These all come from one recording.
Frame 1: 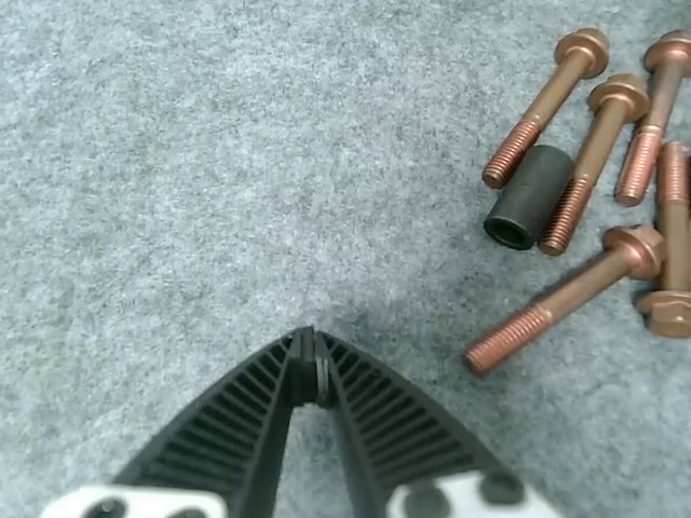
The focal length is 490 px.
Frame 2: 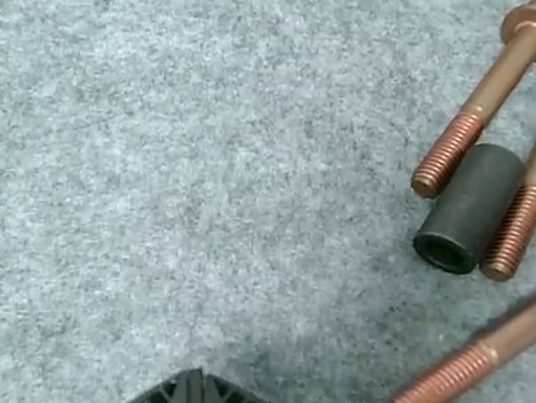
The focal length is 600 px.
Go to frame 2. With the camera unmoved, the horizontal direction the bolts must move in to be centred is left.
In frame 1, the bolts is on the right.
